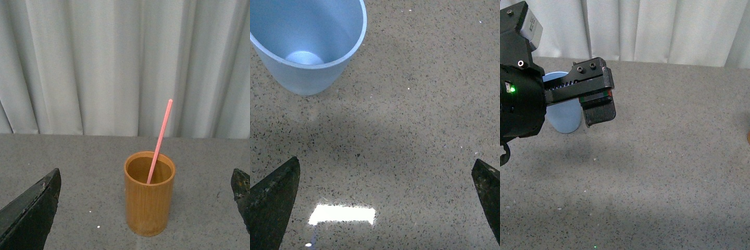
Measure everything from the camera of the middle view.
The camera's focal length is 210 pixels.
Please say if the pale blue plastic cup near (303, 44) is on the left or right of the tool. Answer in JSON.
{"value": "left"}
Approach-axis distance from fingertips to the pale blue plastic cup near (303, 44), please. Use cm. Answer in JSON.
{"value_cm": 15.6}
